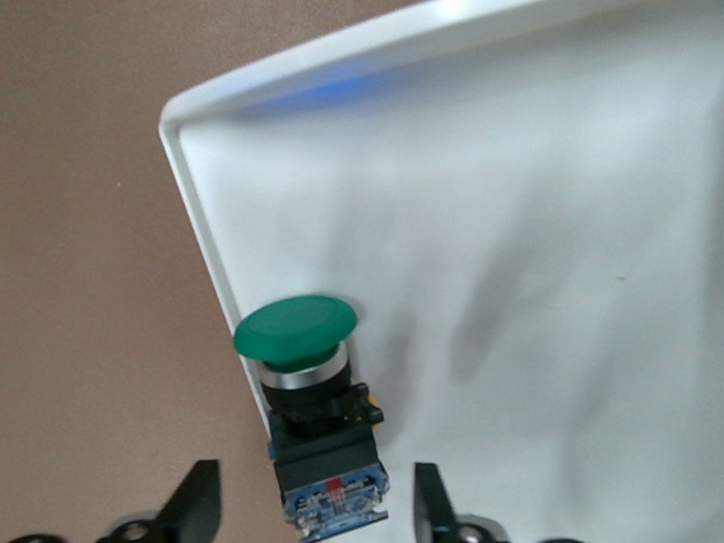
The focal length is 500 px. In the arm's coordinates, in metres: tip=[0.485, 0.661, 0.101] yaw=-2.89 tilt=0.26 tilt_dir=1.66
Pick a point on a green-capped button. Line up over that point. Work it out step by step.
Green-capped button: pixel (291, 334)
Where the gripper would land: (328, 419)
Offset right in the picture ~ -0.015 m
Offset up in the picture ~ 0.036 m
Picture right, in the arm's axes = (cos(yaw), sin(yaw)) = (cos(-2.89), sin(-2.89)) = (-0.969, -0.249)
Picture up, in the arm's axes = (-sin(yaw), cos(yaw)) = (0.249, -0.969)
Move = offset right * picture right + offset up * picture up = -0.015 * (-0.969, -0.249) + 0.036 * (0.249, -0.969) = (0.023, -0.031) m
Goal = tip + move = (0.485, 0.661) + (0.023, -0.031) = (0.508, 0.630) m
Length of the move = sqrt(0.023**2 + (-0.031)**2) = 0.039 m
Lined up before moving (within 0.02 m)? 0.039 >= 0.02, so no
